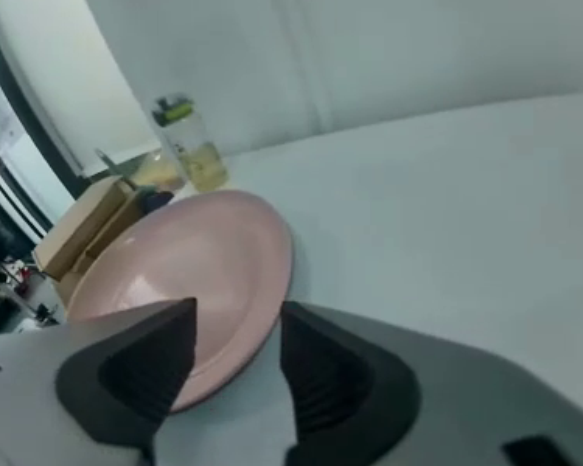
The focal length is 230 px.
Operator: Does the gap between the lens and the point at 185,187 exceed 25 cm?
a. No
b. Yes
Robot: b.
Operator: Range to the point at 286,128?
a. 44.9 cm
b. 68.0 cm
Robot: a.
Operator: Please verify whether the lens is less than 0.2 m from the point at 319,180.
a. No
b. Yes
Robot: a.
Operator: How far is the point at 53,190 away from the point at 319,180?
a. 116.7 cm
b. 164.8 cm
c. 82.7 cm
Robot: b.
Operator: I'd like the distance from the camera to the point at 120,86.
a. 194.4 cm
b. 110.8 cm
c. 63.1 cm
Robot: c.
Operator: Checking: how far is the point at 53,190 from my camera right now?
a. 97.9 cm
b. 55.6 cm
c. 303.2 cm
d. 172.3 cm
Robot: a.
